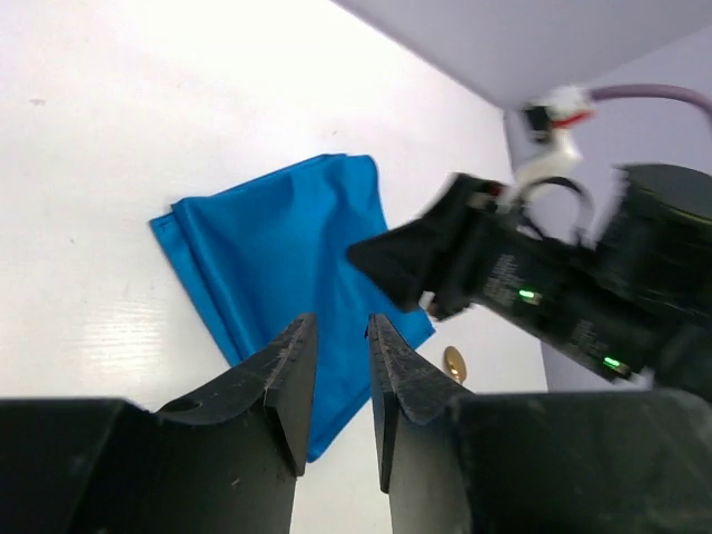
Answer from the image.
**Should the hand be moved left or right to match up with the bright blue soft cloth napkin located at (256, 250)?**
Left.

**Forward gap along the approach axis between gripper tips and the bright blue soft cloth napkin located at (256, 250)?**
0.19 m.

